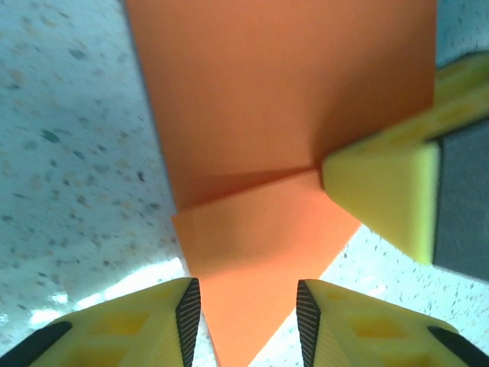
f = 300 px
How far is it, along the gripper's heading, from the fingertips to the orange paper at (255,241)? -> ~2.4 cm
